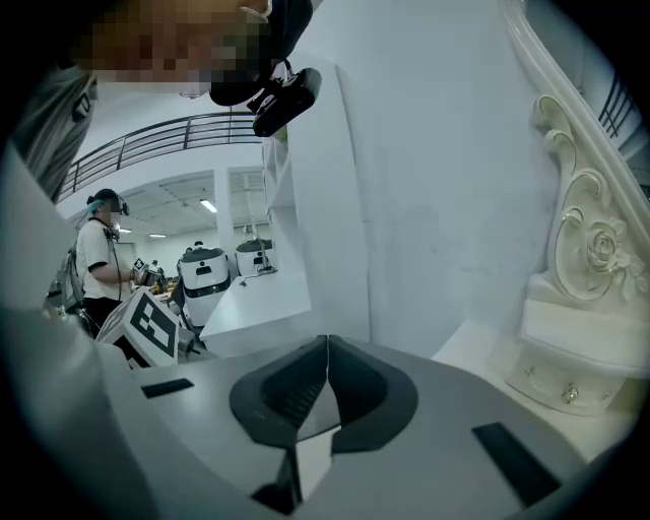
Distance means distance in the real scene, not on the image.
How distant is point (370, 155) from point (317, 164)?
0.651 ft

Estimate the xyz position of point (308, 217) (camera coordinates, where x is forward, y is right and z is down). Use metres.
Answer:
(0.540, -0.066, -0.158)

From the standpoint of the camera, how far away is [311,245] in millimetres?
553

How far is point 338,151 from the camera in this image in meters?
0.542

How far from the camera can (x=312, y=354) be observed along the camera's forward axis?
3.38 inches

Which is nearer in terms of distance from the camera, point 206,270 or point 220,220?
point 206,270

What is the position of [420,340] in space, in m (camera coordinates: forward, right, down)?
(0.396, 0.287, 0.241)

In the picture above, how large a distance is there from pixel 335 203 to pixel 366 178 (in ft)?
0.476

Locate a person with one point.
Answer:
(96, 264)

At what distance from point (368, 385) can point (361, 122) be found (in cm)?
69.3

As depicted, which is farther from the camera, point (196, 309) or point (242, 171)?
point (242, 171)

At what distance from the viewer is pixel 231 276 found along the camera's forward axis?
2.077 meters

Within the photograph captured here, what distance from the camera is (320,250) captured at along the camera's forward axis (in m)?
0.565

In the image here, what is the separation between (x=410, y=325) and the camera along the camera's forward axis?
1.406 feet

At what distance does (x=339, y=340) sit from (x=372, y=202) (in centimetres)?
50.0

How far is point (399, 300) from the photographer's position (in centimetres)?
46.3

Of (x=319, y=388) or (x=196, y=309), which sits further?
(x=196, y=309)

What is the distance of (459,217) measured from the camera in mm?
267
